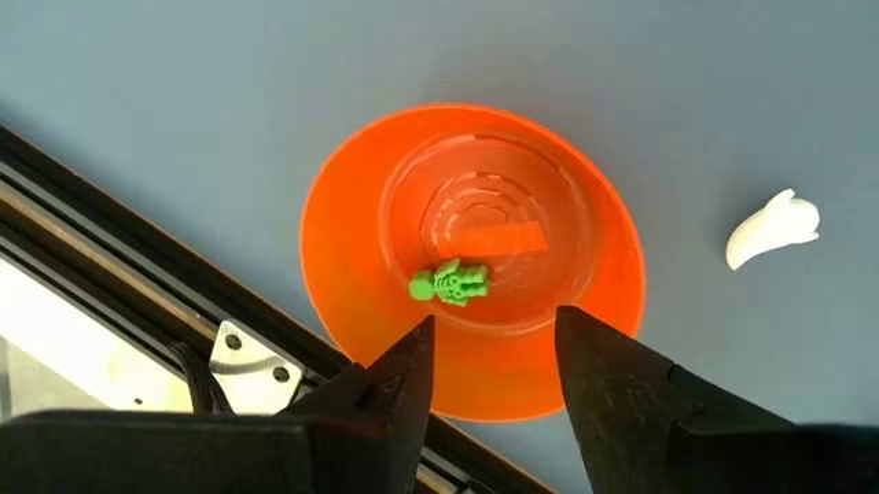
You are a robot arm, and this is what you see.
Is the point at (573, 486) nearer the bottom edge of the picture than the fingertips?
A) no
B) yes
B
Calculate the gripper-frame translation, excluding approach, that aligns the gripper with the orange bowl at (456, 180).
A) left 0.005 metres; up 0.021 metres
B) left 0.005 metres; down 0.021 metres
A
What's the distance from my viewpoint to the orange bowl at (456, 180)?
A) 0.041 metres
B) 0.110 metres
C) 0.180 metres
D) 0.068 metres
C
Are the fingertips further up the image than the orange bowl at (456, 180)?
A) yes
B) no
B
